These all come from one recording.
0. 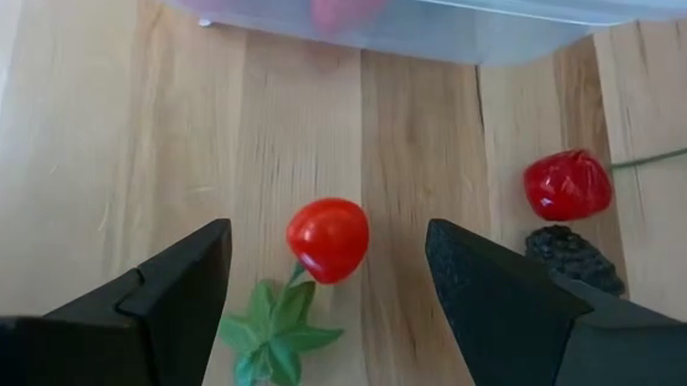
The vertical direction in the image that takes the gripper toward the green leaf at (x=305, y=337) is down.
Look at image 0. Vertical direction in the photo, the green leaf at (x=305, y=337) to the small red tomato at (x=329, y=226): up.
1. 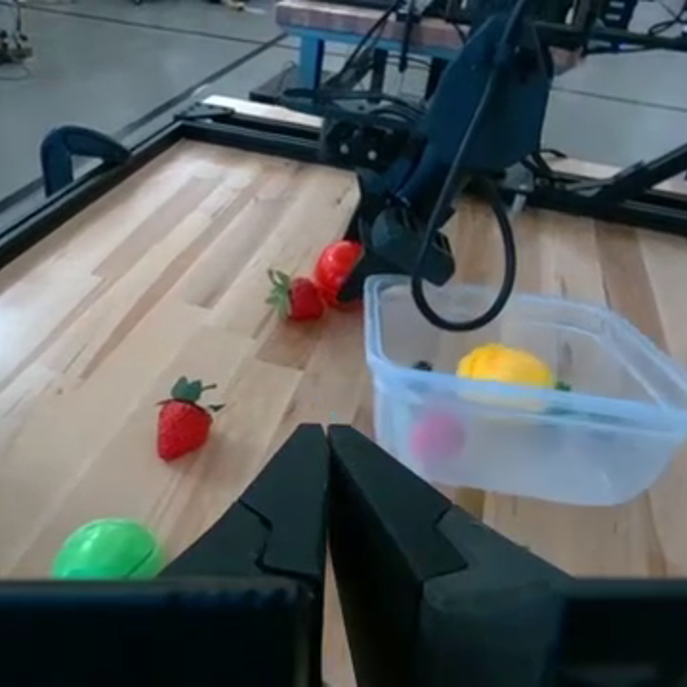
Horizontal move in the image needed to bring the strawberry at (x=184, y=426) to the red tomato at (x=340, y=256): right.
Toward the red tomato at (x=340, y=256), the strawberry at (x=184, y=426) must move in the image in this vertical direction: up.
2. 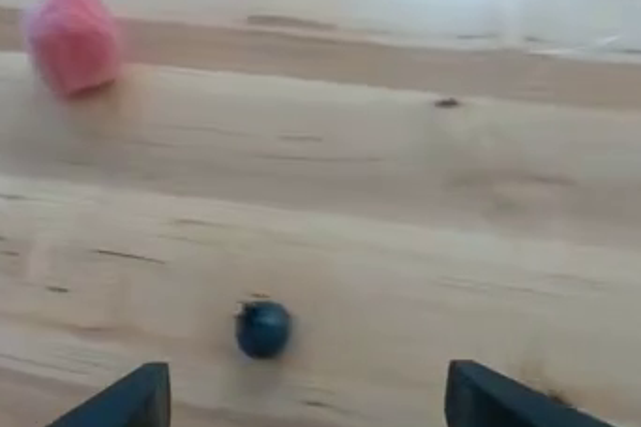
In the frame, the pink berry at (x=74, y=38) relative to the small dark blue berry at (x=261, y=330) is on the left.
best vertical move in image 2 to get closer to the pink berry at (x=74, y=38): up
